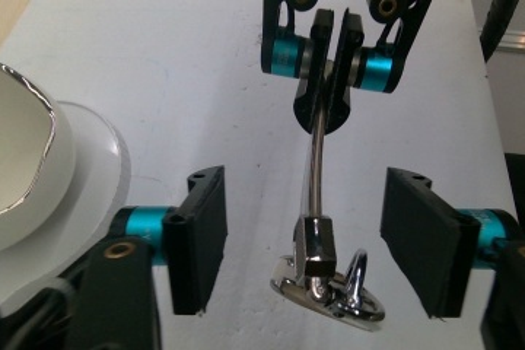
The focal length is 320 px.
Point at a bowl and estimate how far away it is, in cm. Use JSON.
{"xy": [19, 142], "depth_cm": 24.7}
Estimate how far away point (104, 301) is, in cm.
5.4
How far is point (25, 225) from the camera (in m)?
0.203
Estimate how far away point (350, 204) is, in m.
0.247
